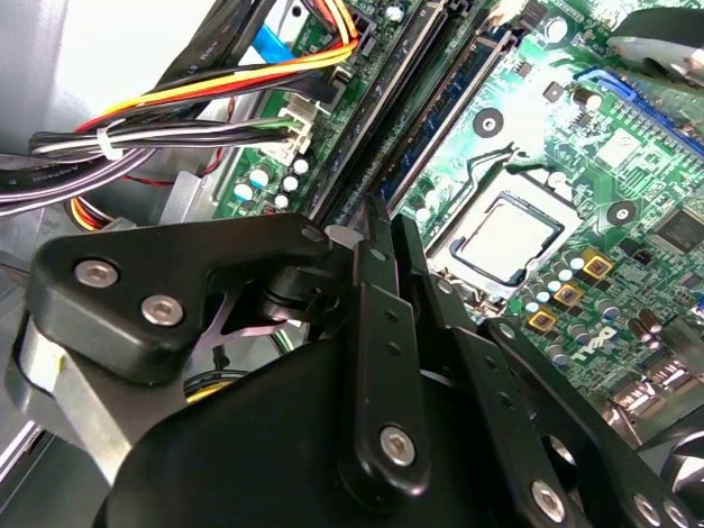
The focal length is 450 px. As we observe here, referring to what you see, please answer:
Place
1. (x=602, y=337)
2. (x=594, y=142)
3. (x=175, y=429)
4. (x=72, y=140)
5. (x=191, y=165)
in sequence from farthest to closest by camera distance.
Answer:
(x=602, y=337)
(x=191, y=165)
(x=594, y=142)
(x=72, y=140)
(x=175, y=429)

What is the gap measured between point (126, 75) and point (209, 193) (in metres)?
0.060

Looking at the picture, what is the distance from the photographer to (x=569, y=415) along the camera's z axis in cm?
10.1

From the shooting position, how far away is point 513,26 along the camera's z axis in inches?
5.72

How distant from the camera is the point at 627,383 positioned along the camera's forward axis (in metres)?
0.248

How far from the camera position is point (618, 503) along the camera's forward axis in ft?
0.262

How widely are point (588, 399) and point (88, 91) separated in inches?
11.75

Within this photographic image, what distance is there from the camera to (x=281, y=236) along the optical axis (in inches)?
4.36

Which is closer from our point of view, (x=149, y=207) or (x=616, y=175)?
(x=616, y=175)

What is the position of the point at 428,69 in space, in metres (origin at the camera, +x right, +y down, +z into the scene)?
(0.028, -0.072, 0.162)

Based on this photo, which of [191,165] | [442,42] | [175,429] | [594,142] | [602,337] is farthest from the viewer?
[602,337]

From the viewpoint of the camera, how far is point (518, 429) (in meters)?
0.081

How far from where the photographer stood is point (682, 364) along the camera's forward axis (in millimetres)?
227

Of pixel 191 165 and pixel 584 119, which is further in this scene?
pixel 191 165

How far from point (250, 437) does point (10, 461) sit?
0.487 feet

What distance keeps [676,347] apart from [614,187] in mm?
97

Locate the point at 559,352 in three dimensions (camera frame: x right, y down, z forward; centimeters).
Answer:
(10.9, 4.6, 23.3)

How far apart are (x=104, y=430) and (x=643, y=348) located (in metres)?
0.258

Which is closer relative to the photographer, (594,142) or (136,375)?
(136,375)

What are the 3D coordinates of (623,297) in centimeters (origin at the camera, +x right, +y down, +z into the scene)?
(13.4, 1.6, 21.9)

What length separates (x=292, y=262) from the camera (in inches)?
4.32

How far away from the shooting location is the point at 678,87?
0.121 m

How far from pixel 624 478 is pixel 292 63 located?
0.129 meters
